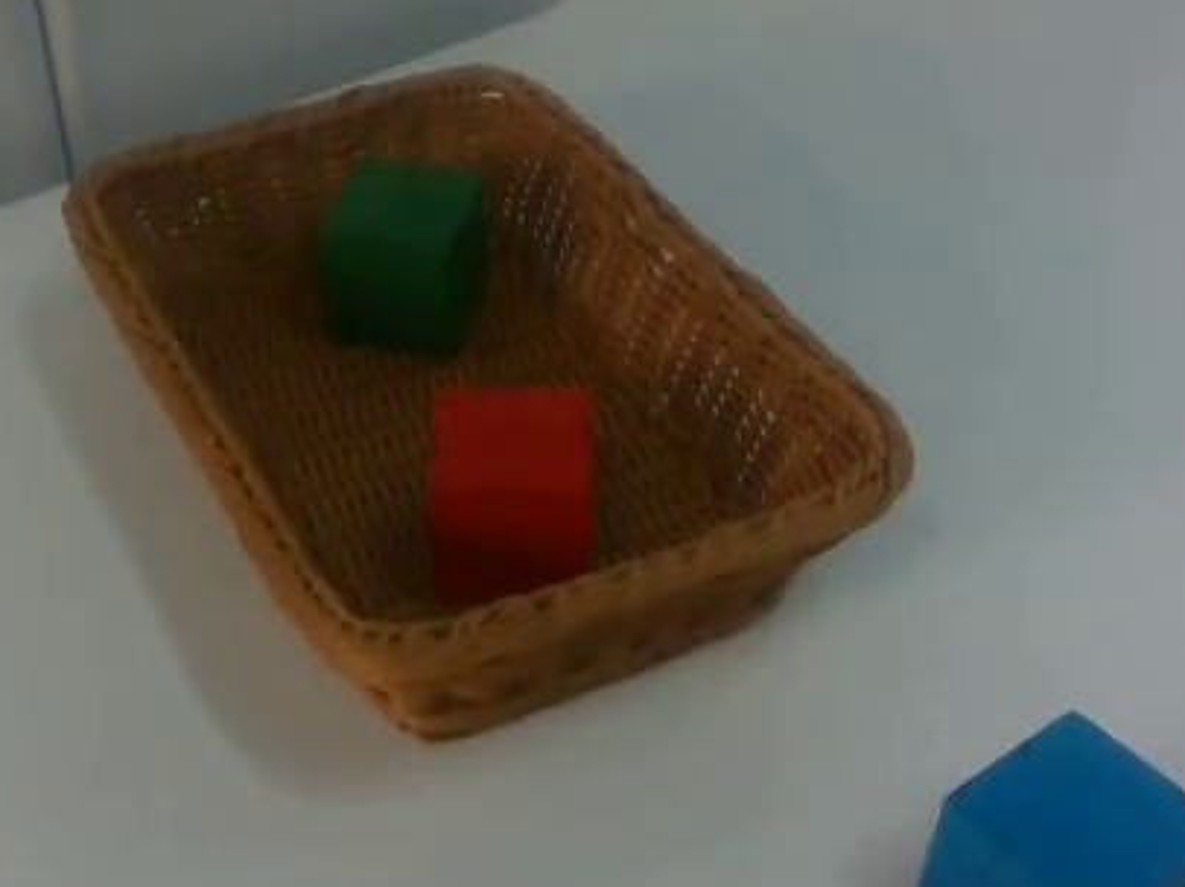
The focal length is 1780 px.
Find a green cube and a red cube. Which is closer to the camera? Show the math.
Green cube: at (404, 229), depth: about 62.7 cm
Red cube: at (512, 450), depth: about 53.7 cm
Compare the depths: 53.7 < 62.7
Closer to the camera: red cube
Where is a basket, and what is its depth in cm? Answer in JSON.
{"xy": [745, 450], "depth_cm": 58.8}
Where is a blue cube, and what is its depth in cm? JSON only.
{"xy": [1072, 856], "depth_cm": 44.4}
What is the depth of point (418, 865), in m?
0.509
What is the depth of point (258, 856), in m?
0.514
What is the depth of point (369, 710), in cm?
55.1
